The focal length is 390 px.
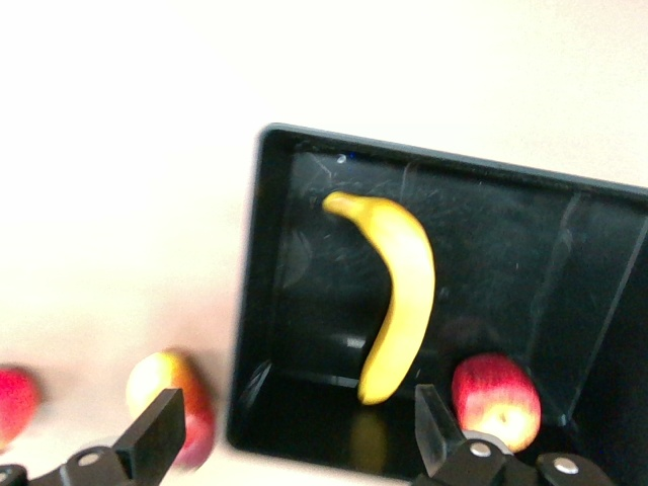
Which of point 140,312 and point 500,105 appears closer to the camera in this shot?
point 500,105

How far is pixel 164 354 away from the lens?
0.375 m

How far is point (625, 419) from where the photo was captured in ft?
1.063

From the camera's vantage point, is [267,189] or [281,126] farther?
[267,189]

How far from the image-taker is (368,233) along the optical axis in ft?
1.026

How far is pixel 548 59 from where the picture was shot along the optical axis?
0.299 metres

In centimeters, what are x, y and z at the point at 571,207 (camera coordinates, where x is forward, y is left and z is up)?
(32.8, -20.6, 3.4)

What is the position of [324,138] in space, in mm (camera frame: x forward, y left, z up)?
(254, 2, 71)

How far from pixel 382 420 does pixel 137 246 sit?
277mm

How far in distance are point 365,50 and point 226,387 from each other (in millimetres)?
340

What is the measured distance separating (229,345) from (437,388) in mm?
210

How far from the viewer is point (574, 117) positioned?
1.015 ft

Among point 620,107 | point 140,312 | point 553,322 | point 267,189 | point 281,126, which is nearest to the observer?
point 281,126

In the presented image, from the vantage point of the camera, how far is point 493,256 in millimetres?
345

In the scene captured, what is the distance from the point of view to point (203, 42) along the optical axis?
12.27 inches

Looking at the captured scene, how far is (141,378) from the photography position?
0.359m

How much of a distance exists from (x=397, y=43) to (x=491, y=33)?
0.234 feet
